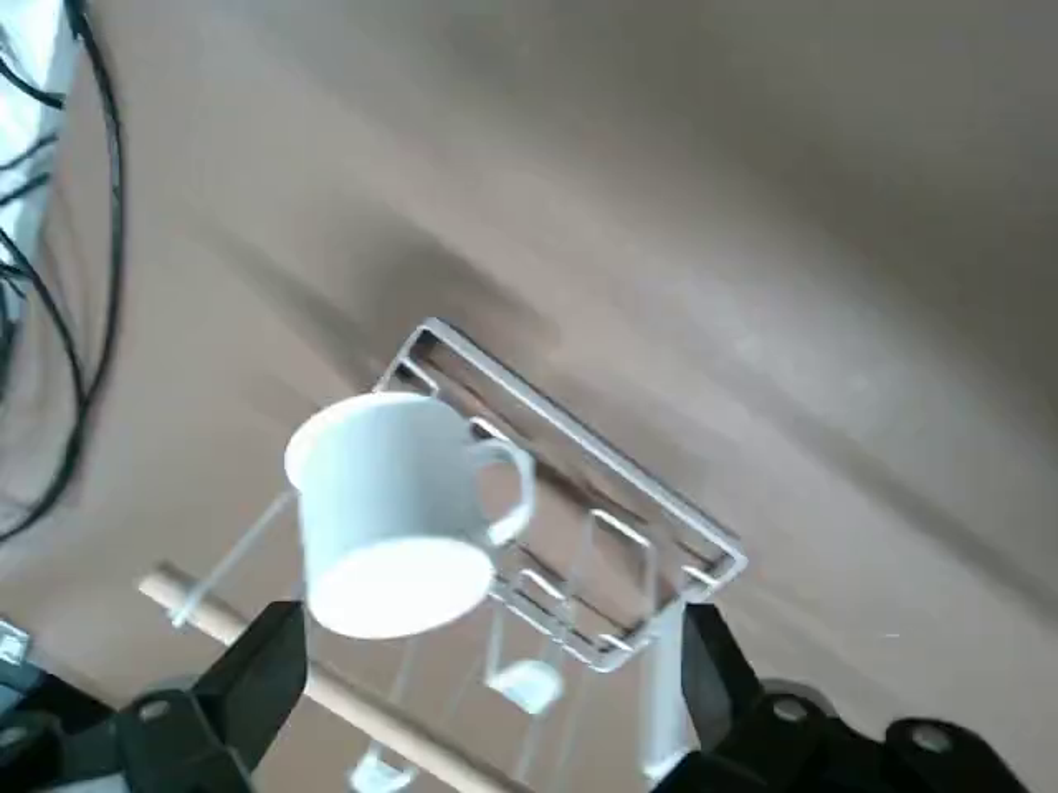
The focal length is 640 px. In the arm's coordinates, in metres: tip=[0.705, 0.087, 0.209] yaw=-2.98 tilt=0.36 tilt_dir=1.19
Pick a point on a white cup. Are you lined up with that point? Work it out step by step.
White cup: at (397, 516)
Spot straight below the gripper: (595, 341)
Offset right in the image ~ -0.047 m
Offset up in the image ~ -0.012 m
Image right, in the arm's axes = (cos(yaw), sin(yaw)) = (cos(-2.98), sin(-2.98)) = (-0.987, -0.161)
Image up, in the arm's axes = (-sin(yaw), cos(yaw)) = (0.161, -0.987)
Move = offset right * image right + offset up * image up = -0.047 * (-0.987, -0.161) + (-0.012) * (0.161, -0.987) = (0.044, 0.019) m
New position = tip + move = (0.705, 0.087) + (0.044, 0.019) = (0.749, 0.106) m
Length of the move = sqrt(0.044**2 + 0.019**2) = 0.048 m
Lined up (within 0.02 m)? 0.048 >= 0.02, so no
